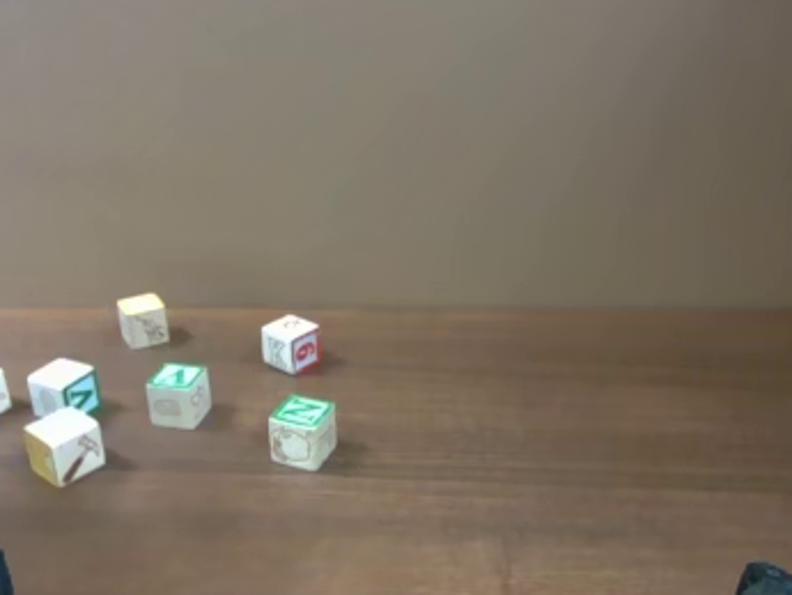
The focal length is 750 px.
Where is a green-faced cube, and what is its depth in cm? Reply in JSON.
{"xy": [177, 391], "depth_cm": 45.8}
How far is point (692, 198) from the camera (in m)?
0.606
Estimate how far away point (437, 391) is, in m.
0.509
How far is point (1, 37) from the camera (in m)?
0.552
